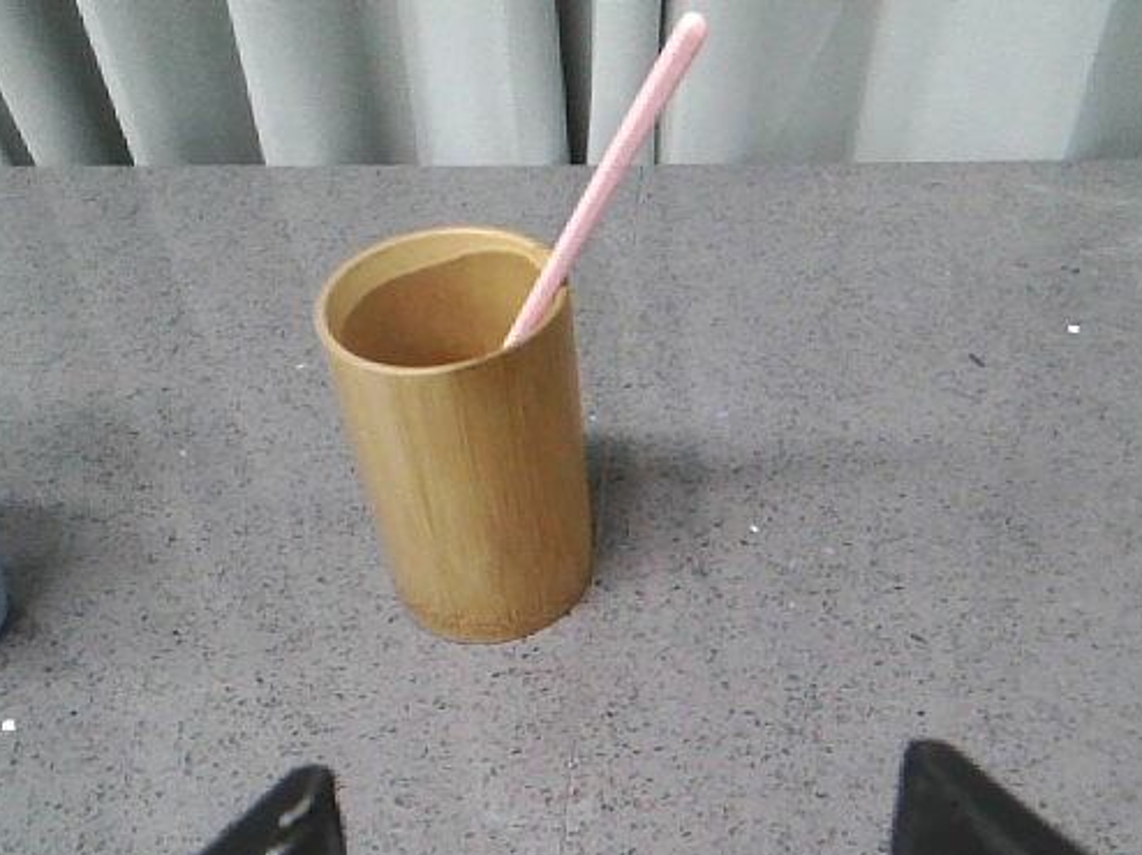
Input: how long is the thing, the bamboo holder located at (465, 426)
(A) 257 millimetres
(B) 147 millimetres
Output: B
Input: Not the length, the width: how wide is the bamboo holder located at (465, 426)?
(A) 127 millimetres
(B) 75 millimetres
Output: B
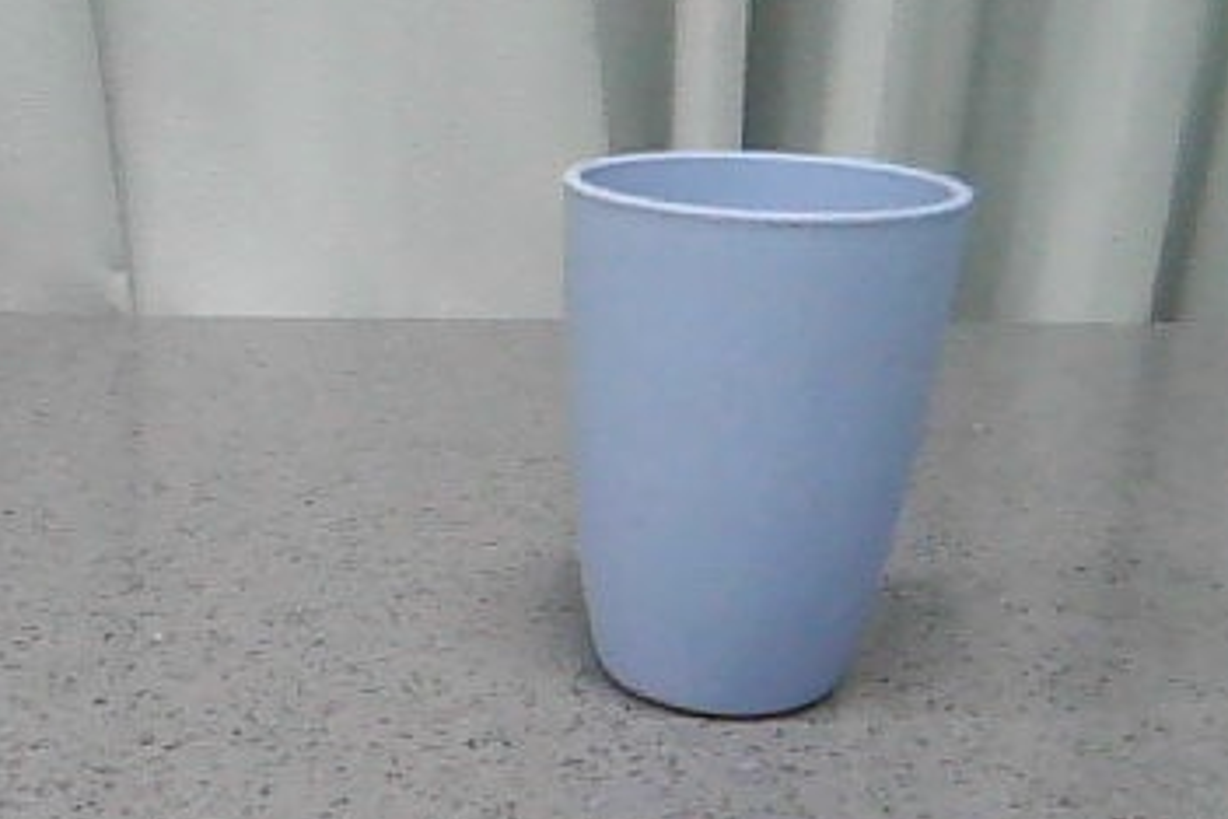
Input: how long is the thing, the blue cup located at (757, 299)
(A) 189 millimetres
(B) 120 millimetres
Output: B
Input: Not the length, the width: how wide is the blue cup located at (757, 299)?
(A) 32 millimetres
(B) 67 millimetres
(C) 16 millimetres
(D) 140 millimetres
Output: B
